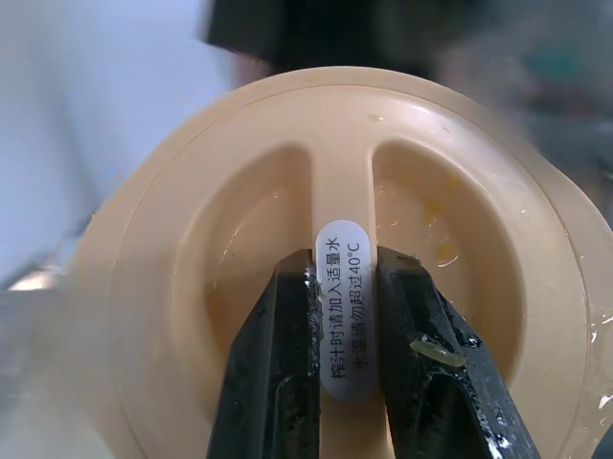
Q1. What's the distance from my viewpoint to the spot at pixel (578, 199) (inches)? Reply in plain English.
A1. Maybe 4.1 inches.

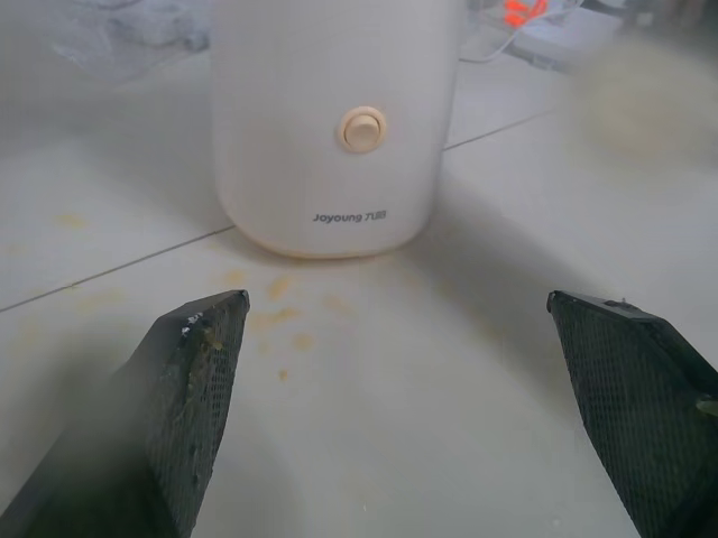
Q2. What's the distance from my viewpoint to the spot at pixel (394, 173) (inches)? Reply in plain English.
A2. Maybe 8.4 inches.

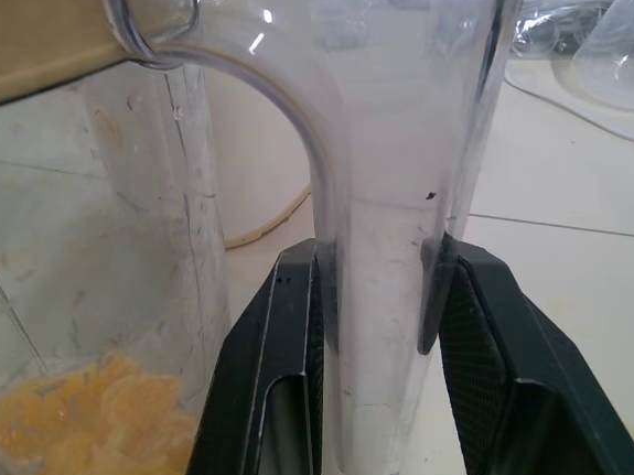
Q3. What's the distance from my viewpoint to the spot at pixel (448, 288) (inches)? Reply in plain English.
A3. Maybe 3.2 inches.

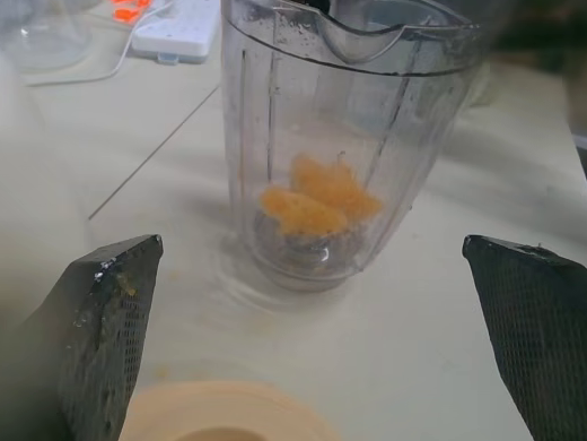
Q4. What's the distance from my viewpoint to the spot at pixel (263, 200) (inches)? Reply in plain English.
A4. Maybe 9.5 inches.

